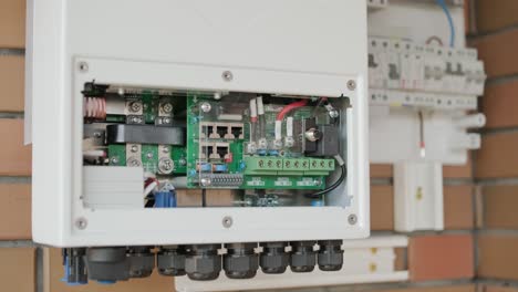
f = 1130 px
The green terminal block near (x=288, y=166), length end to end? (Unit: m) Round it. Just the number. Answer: 0.1
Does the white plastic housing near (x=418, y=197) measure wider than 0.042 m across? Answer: yes
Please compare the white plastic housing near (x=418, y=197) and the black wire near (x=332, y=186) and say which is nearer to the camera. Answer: black wire
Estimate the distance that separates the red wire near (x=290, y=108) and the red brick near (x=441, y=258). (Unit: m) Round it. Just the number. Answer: 0.5
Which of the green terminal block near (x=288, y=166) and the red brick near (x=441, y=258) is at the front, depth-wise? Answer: green terminal block
